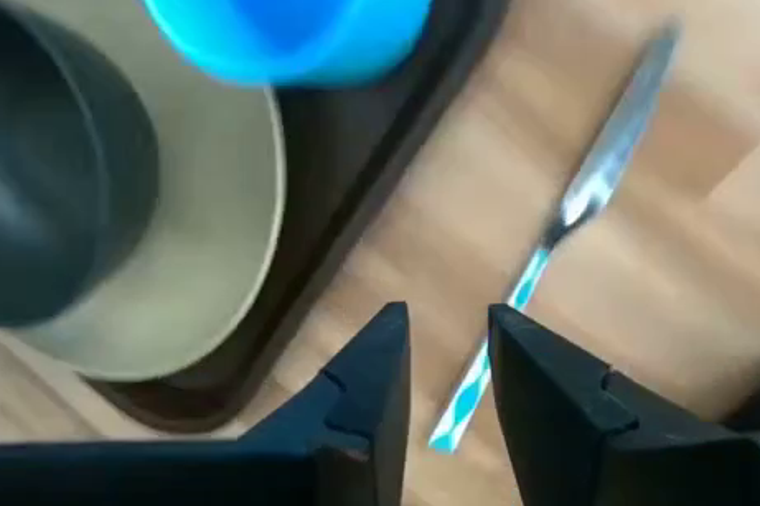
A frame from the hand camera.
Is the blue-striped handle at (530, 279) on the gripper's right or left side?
To bring the tool in line with the blue-striped handle at (530, 279), nudge it right.
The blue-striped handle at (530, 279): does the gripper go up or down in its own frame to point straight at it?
In the end effector's frame, pointing straight at the blue-striped handle at (530, 279) requires the gripper to move down.
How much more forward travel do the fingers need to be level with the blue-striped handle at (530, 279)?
Depth-wise, along the approach, the blue-striped handle at (530, 279) lies in front of the fingers by 141 mm.
